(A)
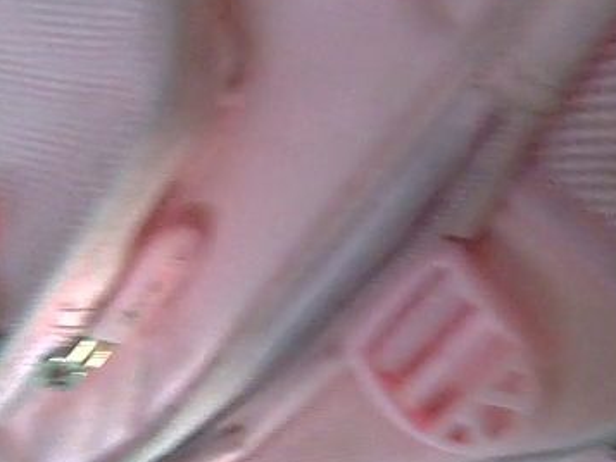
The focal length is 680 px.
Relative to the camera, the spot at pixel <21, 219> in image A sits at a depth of 14.6 cm.
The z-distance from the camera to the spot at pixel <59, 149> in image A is 14.1 cm.
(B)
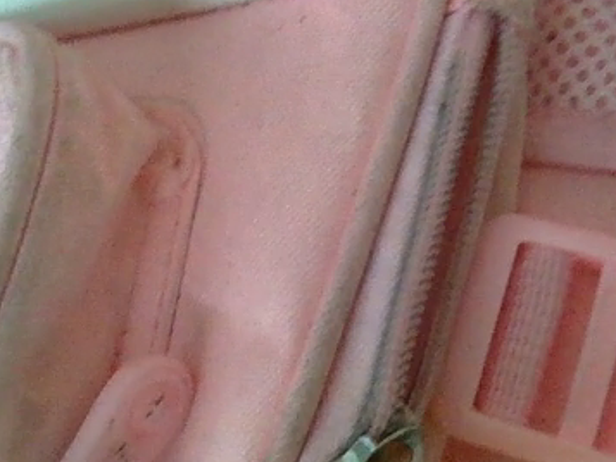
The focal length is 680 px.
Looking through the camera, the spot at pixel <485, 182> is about 9.3 cm away.
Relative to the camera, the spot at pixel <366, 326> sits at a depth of 9.1 cm.
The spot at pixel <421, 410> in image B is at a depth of 9.2 cm.
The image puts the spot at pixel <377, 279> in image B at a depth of 9.1 cm.
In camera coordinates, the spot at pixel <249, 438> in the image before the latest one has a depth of 14.6 cm.
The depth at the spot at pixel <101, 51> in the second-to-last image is 13.5 cm.
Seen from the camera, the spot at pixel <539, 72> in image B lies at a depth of 10.3 cm.
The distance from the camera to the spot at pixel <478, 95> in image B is 9.4 cm.
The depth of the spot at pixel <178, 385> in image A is 14.7 cm.
